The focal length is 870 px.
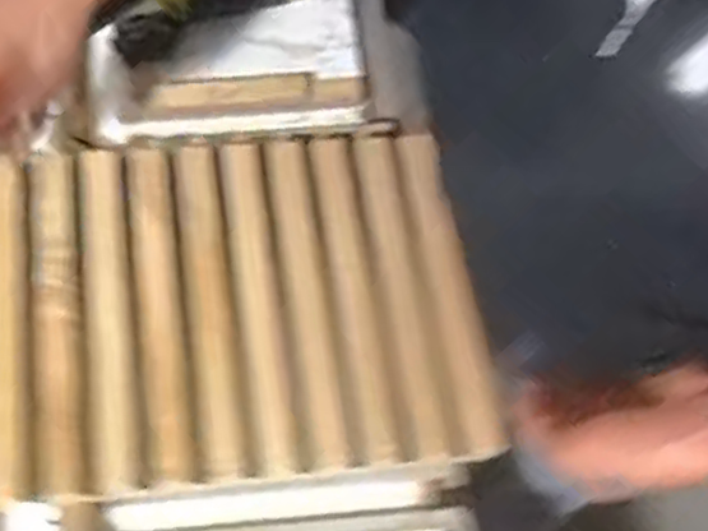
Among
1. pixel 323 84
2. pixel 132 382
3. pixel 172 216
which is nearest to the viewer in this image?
pixel 132 382

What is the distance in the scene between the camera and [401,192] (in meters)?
0.616

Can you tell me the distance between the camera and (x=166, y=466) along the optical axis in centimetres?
49.8

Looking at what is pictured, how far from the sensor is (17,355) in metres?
0.512

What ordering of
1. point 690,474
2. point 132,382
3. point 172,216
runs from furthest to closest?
point 172,216 > point 132,382 > point 690,474

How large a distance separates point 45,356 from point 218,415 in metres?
0.113

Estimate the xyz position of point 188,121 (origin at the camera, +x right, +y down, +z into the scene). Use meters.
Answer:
(-0.124, -0.108, 0.646)

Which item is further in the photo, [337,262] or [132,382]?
[337,262]

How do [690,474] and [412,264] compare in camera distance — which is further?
[412,264]

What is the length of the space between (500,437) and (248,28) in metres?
0.369

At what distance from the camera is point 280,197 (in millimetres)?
594

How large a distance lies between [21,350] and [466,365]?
28.2 centimetres

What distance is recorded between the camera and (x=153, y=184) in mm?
580

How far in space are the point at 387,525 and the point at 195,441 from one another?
0.429ft

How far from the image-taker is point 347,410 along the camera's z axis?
53.9 centimetres

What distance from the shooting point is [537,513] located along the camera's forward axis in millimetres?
899

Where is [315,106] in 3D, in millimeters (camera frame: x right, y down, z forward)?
(-30, -121, 666)

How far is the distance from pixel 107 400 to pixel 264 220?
0.525 ft

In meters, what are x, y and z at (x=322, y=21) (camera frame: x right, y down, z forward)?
(-0.026, -0.193, 0.697)

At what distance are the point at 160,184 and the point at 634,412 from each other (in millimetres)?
330

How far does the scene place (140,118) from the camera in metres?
0.644

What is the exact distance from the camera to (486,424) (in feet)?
1.805

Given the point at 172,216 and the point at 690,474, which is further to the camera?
the point at 172,216
